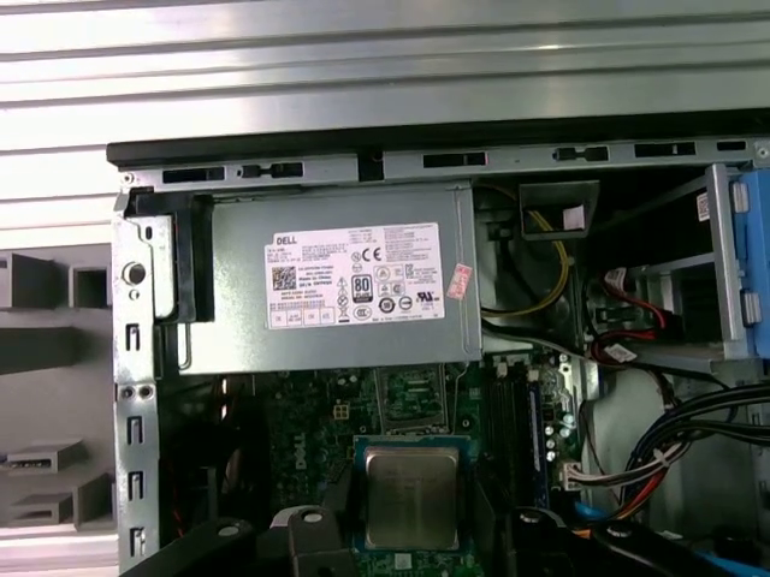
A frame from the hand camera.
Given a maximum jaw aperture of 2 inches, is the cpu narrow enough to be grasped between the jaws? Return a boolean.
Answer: true
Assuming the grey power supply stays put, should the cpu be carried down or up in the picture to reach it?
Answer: up
